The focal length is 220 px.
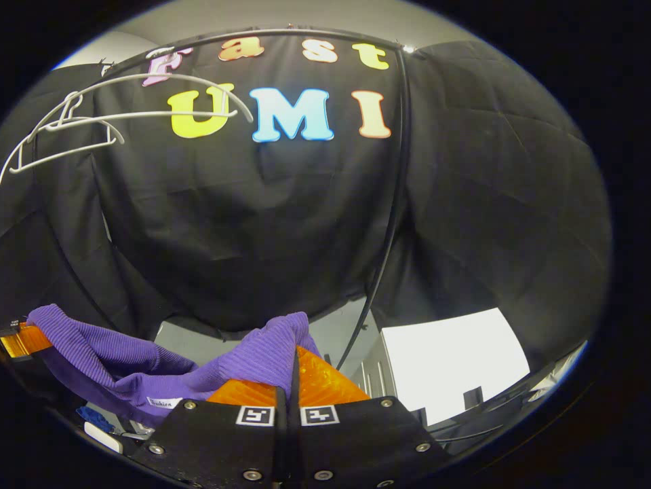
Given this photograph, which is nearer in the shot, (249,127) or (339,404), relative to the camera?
(339,404)

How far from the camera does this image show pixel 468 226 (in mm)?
699

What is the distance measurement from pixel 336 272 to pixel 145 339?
1119 millimetres

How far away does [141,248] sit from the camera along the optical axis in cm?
72.4

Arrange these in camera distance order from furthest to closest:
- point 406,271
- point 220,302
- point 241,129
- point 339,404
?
point 406,271 > point 220,302 > point 241,129 > point 339,404

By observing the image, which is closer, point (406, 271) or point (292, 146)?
point (292, 146)

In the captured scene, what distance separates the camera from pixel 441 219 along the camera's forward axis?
33.42 inches

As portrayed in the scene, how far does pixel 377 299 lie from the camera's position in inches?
50.29

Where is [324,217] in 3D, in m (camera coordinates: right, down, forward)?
(-0.002, -0.132, 0.936)

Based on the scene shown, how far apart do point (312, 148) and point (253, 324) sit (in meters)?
1.016

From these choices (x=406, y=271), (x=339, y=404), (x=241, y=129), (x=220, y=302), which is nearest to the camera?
(x=339, y=404)

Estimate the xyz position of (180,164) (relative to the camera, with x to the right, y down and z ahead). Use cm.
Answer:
(-55.5, -37.4, 66.1)

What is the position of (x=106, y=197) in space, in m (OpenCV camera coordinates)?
(-0.952, -0.255, 0.567)

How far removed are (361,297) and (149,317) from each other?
4.141 feet

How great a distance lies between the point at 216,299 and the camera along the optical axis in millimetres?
921

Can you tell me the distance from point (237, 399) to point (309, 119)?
3.153ft

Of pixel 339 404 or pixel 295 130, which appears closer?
pixel 339 404

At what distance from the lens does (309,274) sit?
1016 millimetres

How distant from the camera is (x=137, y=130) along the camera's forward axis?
55.0 centimetres

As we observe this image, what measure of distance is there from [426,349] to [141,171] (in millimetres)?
1224

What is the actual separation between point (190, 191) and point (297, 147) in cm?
47.6

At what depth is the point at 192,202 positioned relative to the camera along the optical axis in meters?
0.734

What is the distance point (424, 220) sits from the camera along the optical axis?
0.954 m
